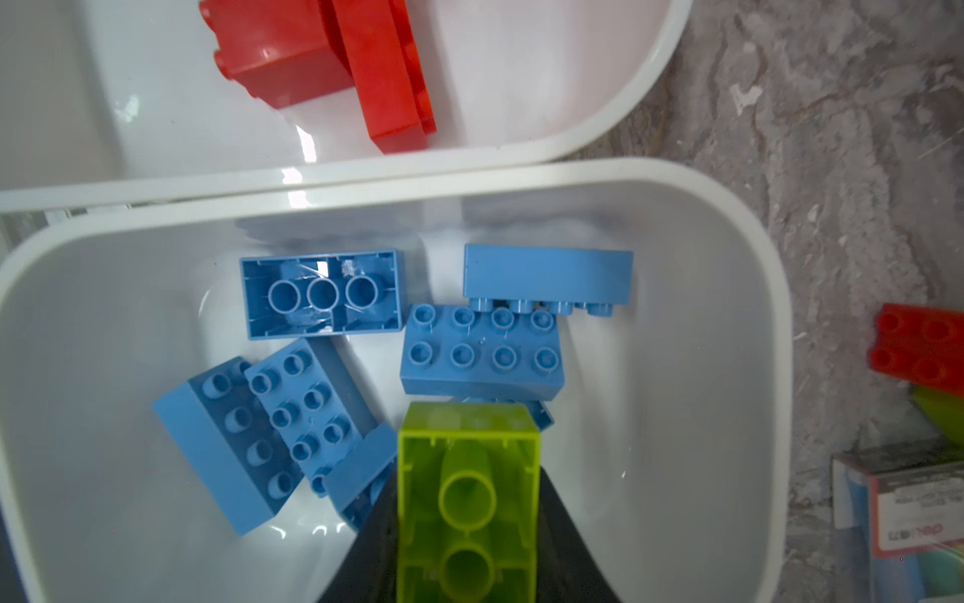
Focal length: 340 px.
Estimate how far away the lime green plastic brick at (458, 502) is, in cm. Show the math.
True size ~ 3.1 cm
Opposite edges: (399, 502), (538, 503)
Apparent size = sqrt((538 - 399)**2 + (503 - 502)**2) = 139 px
Distance from the camera = focal length * true size / apparent size = 340 * 3.1 / 139 = 7.6 cm
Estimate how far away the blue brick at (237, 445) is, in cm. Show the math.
True size ~ 6.3 cm
Opposite edges: (195, 377), (278, 511)
Apparent size = sqrt((278 - 195)**2 + (511 - 377)**2) = 158 px
Distance from the camera = focal length * true size / apparent size = 340 * 6.3 / 158 = 13.6 cm
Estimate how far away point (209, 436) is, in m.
0.134
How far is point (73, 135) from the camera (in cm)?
14.6
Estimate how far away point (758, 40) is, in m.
0.149
